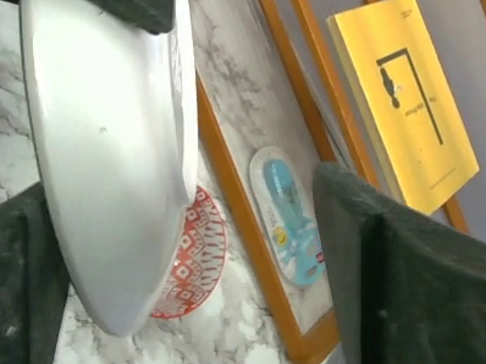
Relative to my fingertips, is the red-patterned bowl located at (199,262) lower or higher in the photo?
Lower.
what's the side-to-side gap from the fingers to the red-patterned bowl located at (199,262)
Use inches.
Left by 0.5 inches.
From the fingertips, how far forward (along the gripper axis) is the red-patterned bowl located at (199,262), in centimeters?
9.6 centimeters.
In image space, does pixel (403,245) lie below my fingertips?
Yes.
